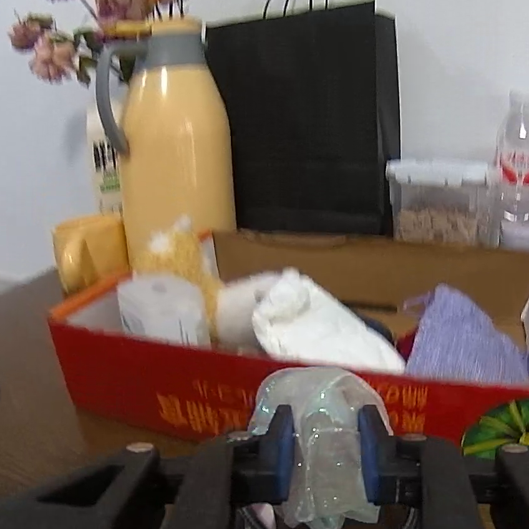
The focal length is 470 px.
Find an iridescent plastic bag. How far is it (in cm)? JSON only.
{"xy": [324, 398], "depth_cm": 14.1}
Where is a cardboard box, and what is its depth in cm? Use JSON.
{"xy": [188, 392], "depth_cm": 24.4}
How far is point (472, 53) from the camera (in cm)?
53.5
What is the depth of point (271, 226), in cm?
61.1
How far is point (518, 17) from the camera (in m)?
0.491
